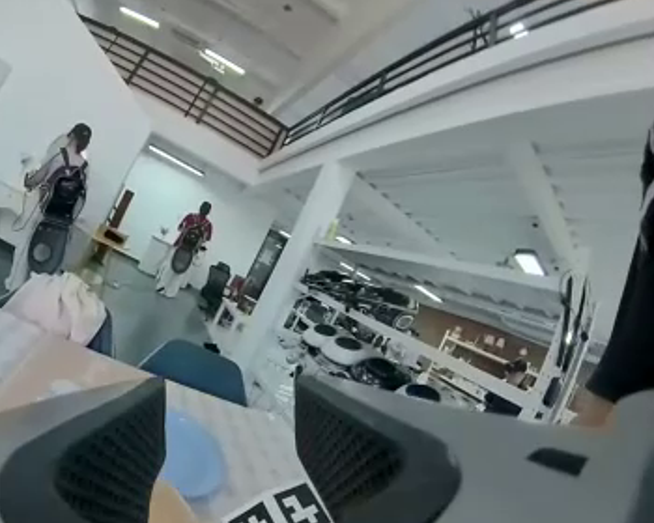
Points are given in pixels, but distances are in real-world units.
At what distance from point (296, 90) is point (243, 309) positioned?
4.941 m

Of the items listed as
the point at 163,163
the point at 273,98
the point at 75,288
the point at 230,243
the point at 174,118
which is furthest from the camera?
the point at 273,98

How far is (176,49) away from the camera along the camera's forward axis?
19.046ft

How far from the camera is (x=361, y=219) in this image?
4.655 meters

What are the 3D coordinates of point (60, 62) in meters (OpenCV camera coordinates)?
(-2.622, -2.180, 1.656)

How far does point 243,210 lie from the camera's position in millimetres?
5489

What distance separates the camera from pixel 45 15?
4.543 feet

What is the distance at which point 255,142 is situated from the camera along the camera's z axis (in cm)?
465.8

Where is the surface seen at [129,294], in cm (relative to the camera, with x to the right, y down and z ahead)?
(-251.5, 47.5, 304.5)

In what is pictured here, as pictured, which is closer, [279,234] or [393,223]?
[393,223]

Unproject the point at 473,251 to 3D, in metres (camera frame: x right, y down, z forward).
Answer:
(2.052, -0.124, 4.016)

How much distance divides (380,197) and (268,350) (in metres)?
2.330

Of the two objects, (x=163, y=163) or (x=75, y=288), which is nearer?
(x=75, y=288)

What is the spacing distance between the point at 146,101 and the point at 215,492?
5099 millimetres

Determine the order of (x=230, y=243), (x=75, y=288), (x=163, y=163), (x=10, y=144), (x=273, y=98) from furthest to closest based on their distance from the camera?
1. (x=273, y=98)
2. (x=230, y=243)
3. (x=163, y=163)
4. (x=10, y=144)
5. (x=75, y=288)

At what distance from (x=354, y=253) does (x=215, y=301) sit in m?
3.581

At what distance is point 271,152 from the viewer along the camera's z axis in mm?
4870

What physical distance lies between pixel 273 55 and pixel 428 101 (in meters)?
6.007

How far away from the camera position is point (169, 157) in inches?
175.63

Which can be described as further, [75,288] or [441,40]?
[441,40]

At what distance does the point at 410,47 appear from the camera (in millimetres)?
4071

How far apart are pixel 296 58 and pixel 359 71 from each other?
208.1cm

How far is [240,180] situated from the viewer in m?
4.608
